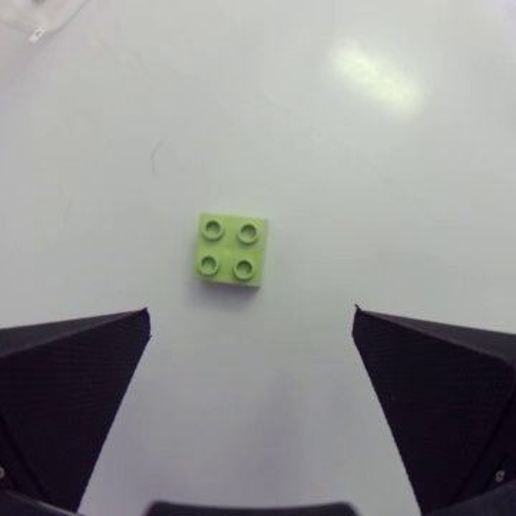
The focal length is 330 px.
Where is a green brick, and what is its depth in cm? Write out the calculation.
Pixel: (230, 235)
Edges: (226, 283), (234, 215)
Size in pixels = √((234 - 226)² + (283 - 215)²) = 68 px
Physical size ≈ 3.1 cm
Depth = focal length × physical size / size in pixels = 330 × 3.1 / 68 = 15.0 cm
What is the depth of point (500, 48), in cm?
16.6
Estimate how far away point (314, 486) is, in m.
0.148
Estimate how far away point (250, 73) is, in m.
0.176
